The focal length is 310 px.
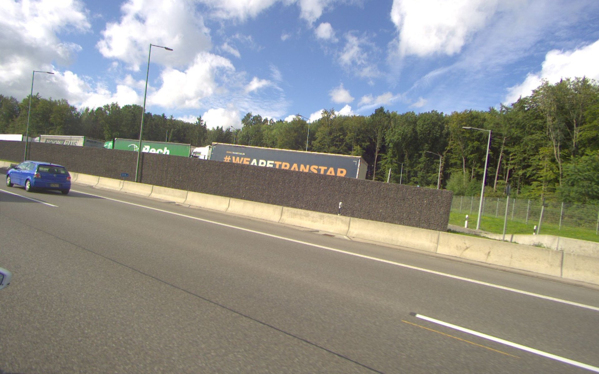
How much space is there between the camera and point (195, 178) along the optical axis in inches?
962

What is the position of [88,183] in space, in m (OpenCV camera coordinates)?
(-17.03, -0.96, 24.67)

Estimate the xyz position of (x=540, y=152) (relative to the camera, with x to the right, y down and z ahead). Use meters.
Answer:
(47.93, -8.27, 61.63)

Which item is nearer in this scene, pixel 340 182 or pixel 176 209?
pixel 176 209

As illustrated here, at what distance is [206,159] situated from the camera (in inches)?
948

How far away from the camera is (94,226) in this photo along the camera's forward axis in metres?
8.03

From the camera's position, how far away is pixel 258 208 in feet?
51.4

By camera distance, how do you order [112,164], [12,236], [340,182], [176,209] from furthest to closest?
[112,164], [340,182], [176,209], [12,236]

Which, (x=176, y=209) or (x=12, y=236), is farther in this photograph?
(x=176, y=209)

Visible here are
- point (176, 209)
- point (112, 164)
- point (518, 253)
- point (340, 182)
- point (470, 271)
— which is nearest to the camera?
point (470, 271)

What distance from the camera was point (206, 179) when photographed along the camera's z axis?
23964 mm

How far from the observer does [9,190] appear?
14.1 metres

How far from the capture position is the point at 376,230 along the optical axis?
12483mm

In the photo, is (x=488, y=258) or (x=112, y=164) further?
(x=112, y=164)

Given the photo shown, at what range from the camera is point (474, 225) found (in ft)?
88.7

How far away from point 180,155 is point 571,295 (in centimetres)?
2488

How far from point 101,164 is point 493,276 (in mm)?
34759

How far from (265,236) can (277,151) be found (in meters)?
15.4

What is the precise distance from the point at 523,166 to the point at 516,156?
3148mm

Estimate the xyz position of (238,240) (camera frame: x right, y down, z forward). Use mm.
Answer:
(-1772, 1232, 8748)

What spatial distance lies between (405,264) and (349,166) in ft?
47.4

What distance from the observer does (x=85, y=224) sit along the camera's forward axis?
8154 mm

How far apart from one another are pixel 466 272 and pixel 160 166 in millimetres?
24780
